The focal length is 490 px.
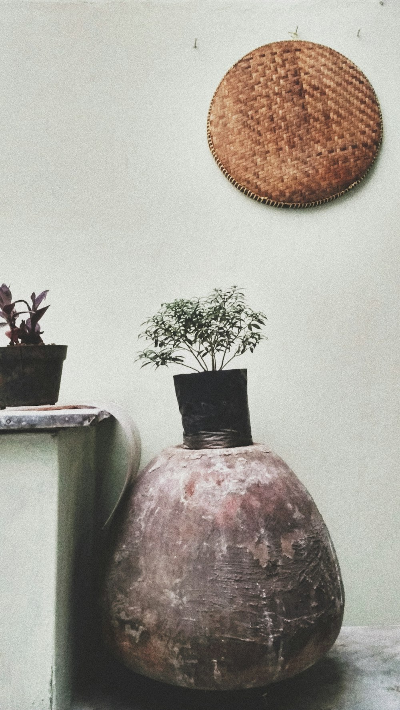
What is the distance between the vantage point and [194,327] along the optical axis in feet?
3.97

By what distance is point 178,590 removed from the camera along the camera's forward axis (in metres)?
1.00

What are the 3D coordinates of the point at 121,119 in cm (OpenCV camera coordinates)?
(-25, -75, 158)

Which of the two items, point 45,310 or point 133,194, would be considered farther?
point 133,194

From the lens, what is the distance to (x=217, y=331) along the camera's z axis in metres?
1.23

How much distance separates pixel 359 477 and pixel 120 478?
2.40ft

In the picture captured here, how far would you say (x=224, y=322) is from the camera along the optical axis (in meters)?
1.27

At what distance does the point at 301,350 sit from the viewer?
1.56 m

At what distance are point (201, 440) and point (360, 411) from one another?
24.1 inches

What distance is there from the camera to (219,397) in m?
1.18

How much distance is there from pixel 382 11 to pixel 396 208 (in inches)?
26.5

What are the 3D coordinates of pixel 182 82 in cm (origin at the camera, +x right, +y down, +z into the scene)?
(-6, -88, 159)

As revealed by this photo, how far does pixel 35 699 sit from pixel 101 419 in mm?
571

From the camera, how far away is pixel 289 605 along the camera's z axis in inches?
39.7

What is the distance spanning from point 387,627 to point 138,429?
95cm

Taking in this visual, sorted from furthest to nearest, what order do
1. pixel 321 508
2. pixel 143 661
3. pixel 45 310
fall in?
pixel 321 508
pixel 45 310
pixel 143 661

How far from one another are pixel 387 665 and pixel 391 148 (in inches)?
59.4

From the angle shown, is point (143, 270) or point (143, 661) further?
point (143, 270)

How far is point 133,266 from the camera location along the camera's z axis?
1.55 metres

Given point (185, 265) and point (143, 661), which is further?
point (185, 265)

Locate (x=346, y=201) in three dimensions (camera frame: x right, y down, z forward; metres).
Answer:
(0.47, -0.50, 1.59)

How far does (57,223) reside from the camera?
5.08ft

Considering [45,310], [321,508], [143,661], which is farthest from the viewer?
[321,508]
